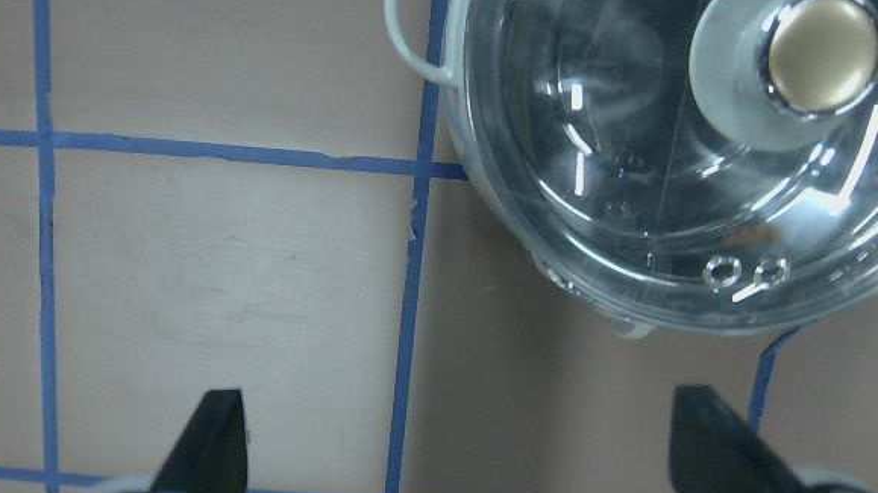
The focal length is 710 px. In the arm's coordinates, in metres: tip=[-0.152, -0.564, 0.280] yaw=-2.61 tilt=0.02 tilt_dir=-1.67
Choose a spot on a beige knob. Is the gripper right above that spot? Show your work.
Beige knob: at (822, 55)
Spot straight below the gripper: (429, 206)
Gap right in the image ≈ 0.129 m
Gap up in the image ≈ 0.080 m
Image right, in the arm's axes = (cos(yaw), sin(yaw)) = (cos(-2.61), sin(-2.61)) = (-0.862, -0.507)
Image up, in the arm's axes = (-sin(yaw), cos(yaw)) = (0.507, -0.862)
Move = gap right × image right + gap up × image up = 0.129 × (-0.862, -0.507) + 0.080 × (0.507, -0.862) = (-0.071, -0.134) m
Goal = tip + move = (-0.152, -0.564) + (-0.071, -0.134) = (-0.223, -0.698) m
Length of the move = √((-0.071)² + (-0.134)²) = 0.152 m
Lined up (within 0.02 m)? 0.152 ≥ 0.02, so no
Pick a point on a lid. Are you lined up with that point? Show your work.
Lid: at (671, 44)
Spot straight below the gripper: (429, 206)
Gap right in the image ≈ 0.128 m
Gap up in the image ≈ 0.094 m
Image right, in the arm's axes = (cos(yaw), sin(yaw)) = (cos(-2.61), sin(-2.61)) = (-0.862, -0.507)
Image up, in the arm's axes = (-sin(yaw), cos(yaw)) = (0.507, -0.862)
Move = gap right × image right + gap up × image up = 0.128 × (-0.862, -0.507) + 0.094 × (0.507, -0.862) = (-0.063, -0.146) m
Goal = tip + move = (-0.152, -0.564) + (-0.063, -0.146) = (-0.215, -0.710) m
Length of the move = √((-0.063)² + (-0.146)²) = 0.159 m
Lined up (within 0.02 m)? 0.159 ≥ 0.02, so no
